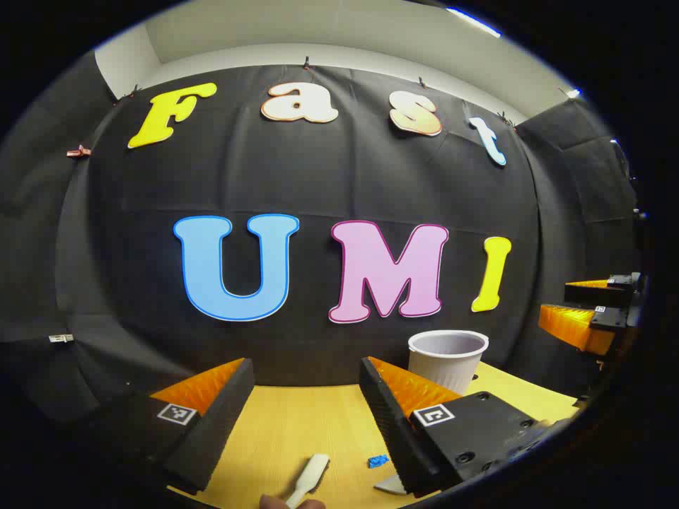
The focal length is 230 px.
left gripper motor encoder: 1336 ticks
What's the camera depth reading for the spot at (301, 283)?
60.6 centimetres.

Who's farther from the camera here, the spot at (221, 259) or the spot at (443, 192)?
The spot at (443, 192).

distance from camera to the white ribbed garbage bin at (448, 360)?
48.1 centimetres.

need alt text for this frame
Fisheye view from a gripper over a wooden table, facing a black curtain with colourful letters spelling "Fast UMI".

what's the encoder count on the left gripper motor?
1336 ticks

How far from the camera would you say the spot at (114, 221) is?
47.8 centimetres.

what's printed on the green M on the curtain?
the M is pink, not green, and nothing's printed on it

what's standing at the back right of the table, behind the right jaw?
a whitish bucket or bin

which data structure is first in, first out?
a queue

